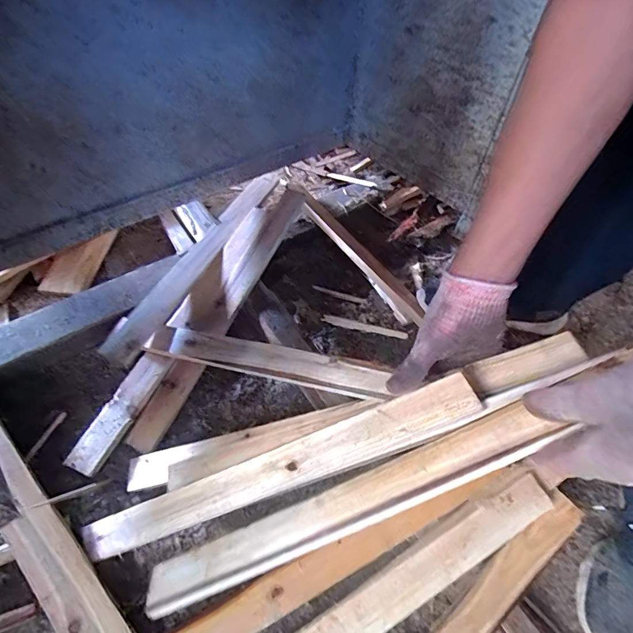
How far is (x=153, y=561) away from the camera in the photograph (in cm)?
47.5

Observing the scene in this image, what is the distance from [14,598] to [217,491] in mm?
243

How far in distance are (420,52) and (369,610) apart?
2.516ft

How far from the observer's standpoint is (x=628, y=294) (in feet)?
2.649

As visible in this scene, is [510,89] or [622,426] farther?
[510,89]

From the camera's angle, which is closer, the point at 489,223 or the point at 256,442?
the point at 489,223

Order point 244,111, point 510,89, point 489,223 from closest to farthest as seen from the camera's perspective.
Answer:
point 489,223, point 510,89, point 244,111

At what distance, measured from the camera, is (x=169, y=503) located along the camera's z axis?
1.487 ft

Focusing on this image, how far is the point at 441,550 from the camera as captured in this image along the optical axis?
0.436 m

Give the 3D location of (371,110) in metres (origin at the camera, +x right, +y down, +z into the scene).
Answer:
(0.104, -0.390, 0.757)

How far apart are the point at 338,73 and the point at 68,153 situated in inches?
19.06

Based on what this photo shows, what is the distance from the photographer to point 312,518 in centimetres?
36.1

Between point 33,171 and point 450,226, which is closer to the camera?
point 33,171

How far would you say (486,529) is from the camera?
1.472 ft

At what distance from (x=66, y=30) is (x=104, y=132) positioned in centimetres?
11.8

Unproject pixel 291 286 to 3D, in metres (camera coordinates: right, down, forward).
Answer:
(-0.048, -0.057, 0.767)

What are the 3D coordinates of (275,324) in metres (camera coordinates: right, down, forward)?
(-0.065, 0.013, 0.629)

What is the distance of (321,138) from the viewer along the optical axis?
2.631 ft

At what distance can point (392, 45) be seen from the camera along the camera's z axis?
26.18 inches

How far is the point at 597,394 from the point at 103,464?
0.552 m

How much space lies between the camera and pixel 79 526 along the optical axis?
0.480 meters

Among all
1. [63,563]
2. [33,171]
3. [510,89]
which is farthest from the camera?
[510,89]

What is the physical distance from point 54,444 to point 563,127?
2.157 ft
